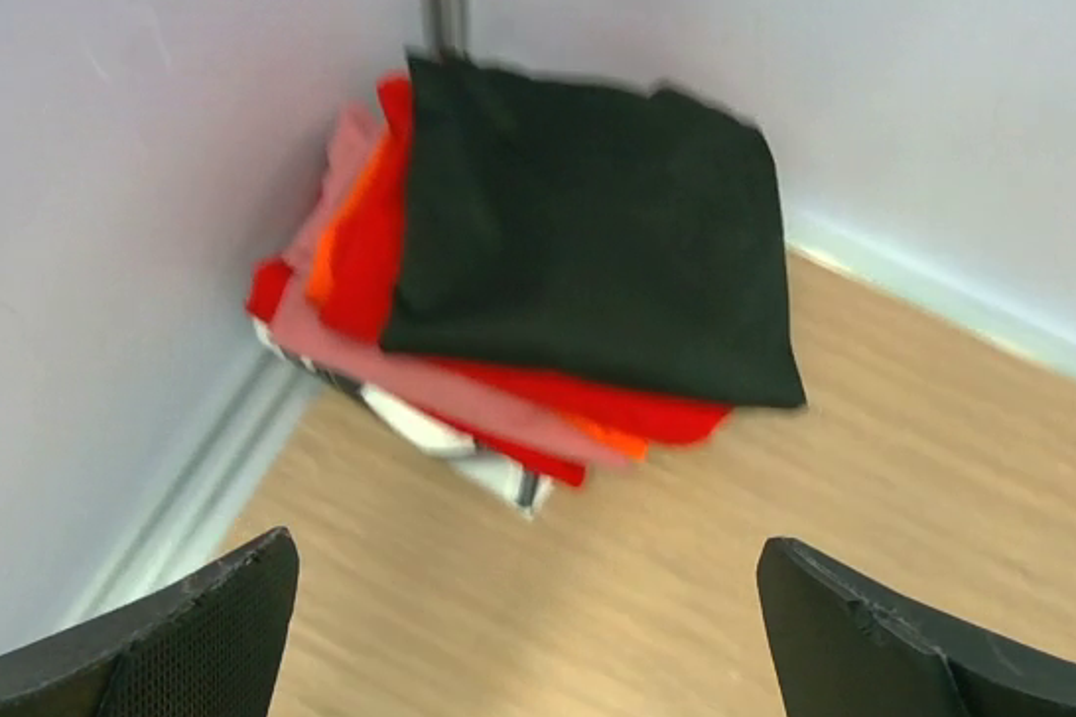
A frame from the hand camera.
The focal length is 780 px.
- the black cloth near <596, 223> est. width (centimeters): 22.3
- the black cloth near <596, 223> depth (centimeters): 42.2
